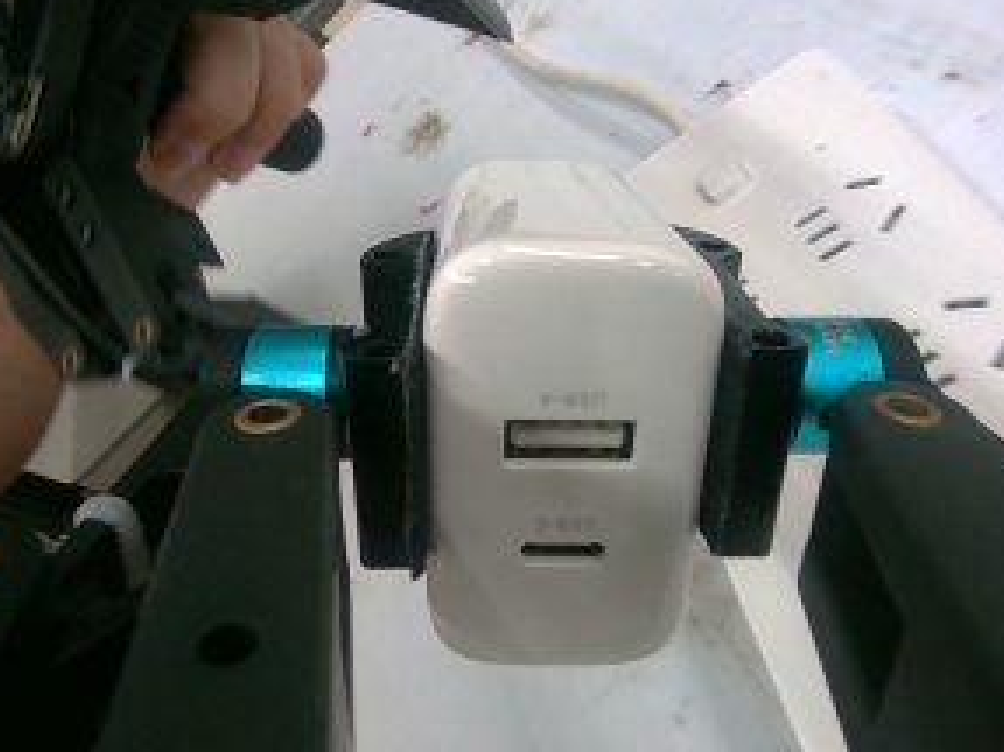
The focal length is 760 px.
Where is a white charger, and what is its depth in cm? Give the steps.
Pixel: (571, 299)
Opposite edges: (432, 412), (708, 412)
Size in pixels = 708 - 432 = 276 px
Real size ≈ 3.1 cm
Depth = focal length · real size / size in pixels = 760 · 3.1 / 276 = 8.5 cm
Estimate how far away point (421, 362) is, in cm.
8.6
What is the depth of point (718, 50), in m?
0.282
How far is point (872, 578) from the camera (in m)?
0.068
